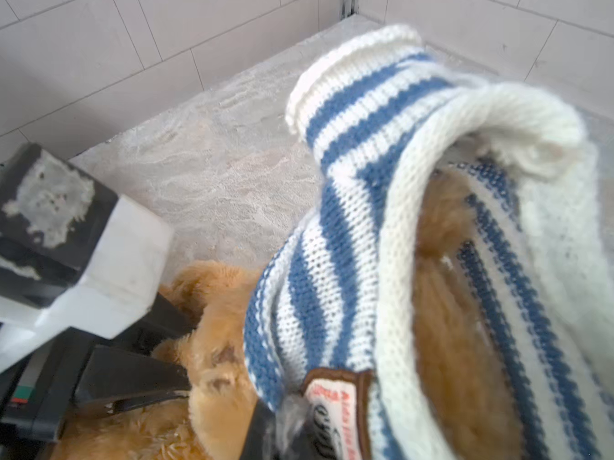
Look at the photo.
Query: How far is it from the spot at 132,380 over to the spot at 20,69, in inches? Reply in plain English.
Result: From the spot at 132,380 to the spot at 20,69 it is 22.4 inches.
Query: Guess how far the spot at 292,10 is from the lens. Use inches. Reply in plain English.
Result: From where the picture was taken, the spot at 292,10 is about 26.5 inches away.
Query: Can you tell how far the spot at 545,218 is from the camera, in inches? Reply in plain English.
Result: From the look of it, the spot at 545,218 is 3.3 inches from the camera.
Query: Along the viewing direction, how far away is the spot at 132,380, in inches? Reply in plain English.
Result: The depth at the spot at 132,380 is 5.1 inches.
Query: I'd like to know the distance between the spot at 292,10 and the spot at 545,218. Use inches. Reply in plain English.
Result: The segment joining the spot at 292,10 and the spot at 545,218 has a length of 29.1 inches.
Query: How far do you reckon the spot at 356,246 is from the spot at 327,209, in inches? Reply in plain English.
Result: Measured in 3D, the distance from the spot at 356,246 to the spot at 327,209 is 0.5 inches.
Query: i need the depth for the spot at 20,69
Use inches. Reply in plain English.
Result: Along the camera's viewing axis, the spot at 20,69 is 17.2 inches out.
